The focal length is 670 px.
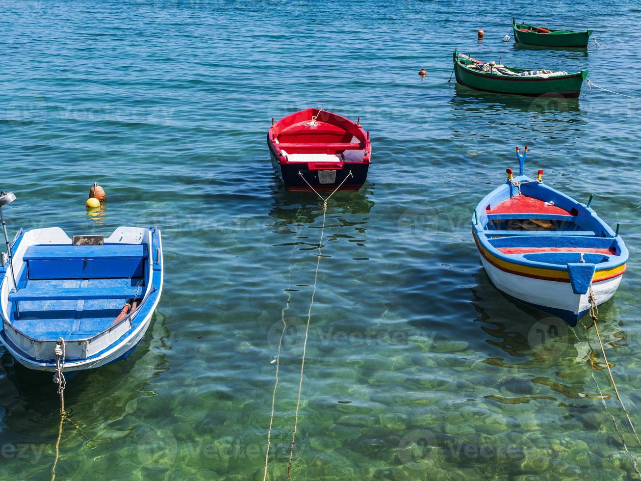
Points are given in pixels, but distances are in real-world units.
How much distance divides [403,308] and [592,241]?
4061 millimetres

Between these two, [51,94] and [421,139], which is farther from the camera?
[51,94]

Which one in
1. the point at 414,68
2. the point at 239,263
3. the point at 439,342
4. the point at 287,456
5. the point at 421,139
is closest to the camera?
the point at 287,456

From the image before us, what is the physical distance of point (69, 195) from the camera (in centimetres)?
1990

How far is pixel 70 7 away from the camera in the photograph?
60346 mm

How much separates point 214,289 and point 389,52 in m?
31.8

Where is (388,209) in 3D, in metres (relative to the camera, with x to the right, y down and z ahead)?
(1.95, -0.88, 19.08)

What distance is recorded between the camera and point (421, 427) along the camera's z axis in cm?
1058

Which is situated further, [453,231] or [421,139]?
[421,139]

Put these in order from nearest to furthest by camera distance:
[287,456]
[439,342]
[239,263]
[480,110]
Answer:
[287,456] < [439,342] < [239,263] < [480,110]

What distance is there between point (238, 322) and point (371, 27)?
144 feet

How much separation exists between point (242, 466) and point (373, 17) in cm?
5305

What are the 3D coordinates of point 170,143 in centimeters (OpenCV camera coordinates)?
(-557, -361, 2477)

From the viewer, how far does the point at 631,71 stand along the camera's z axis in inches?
1493

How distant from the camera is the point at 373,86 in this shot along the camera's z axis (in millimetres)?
34152

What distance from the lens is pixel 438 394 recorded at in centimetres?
1134

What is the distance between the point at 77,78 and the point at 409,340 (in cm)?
2767

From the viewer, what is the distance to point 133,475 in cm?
972

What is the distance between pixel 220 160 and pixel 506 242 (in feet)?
39.5

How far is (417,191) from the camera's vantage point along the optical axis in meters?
20.2

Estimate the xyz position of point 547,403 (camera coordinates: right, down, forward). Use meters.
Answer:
(3.78, 2.71, 11.11)

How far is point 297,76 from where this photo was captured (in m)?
36.1

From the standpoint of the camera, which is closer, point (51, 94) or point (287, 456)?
point (287, 456)
